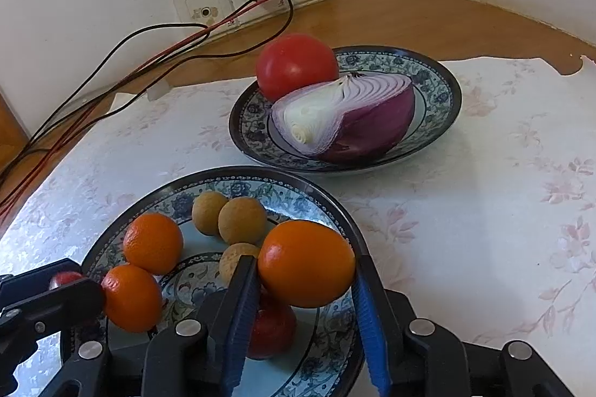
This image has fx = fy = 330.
How wide does the orange at (307, 262) measure?
about 3.3 cm

What distance is there between the tomato at (297, 66) and the red onion at (351, 119)?
about 9.9 cm

